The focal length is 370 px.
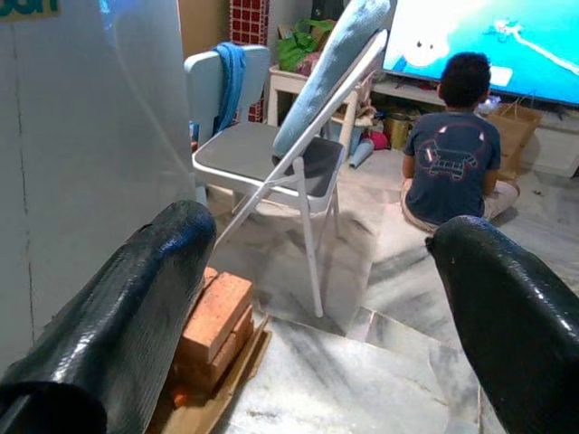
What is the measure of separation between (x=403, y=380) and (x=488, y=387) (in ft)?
3.203

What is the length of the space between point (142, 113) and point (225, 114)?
604 millimetres

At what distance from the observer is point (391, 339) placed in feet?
3.401

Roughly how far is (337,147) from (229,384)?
72.9 centimetres

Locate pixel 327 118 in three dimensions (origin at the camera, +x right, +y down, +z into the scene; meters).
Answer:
(0.079, -0.197, 0.773)

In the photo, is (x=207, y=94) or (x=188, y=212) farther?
(x=207, y=94)

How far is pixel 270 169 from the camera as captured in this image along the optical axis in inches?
37.80

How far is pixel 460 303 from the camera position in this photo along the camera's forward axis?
0.295ft

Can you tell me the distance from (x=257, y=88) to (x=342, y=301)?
750 millimetres

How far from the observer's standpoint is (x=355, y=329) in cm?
105.6

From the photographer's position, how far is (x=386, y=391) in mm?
908

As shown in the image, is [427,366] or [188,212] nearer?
[188,212]

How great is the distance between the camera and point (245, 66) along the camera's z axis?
1101mm

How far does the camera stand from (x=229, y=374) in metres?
0.875

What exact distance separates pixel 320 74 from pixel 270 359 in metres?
0.722

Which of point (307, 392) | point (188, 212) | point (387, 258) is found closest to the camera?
point (188, 212)

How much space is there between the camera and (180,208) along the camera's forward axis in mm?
94

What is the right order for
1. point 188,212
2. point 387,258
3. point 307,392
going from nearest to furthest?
point 188,212 → point 307,392 → point 387,258

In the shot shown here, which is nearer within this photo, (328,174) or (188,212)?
(188,212)

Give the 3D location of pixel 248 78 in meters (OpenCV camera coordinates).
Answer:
(-0.129, -0.423, 1.154)

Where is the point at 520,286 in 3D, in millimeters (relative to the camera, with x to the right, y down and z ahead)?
(44, 14, 69)

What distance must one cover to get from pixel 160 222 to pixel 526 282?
76 millimetres

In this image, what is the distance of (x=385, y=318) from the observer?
109.6 centimetres
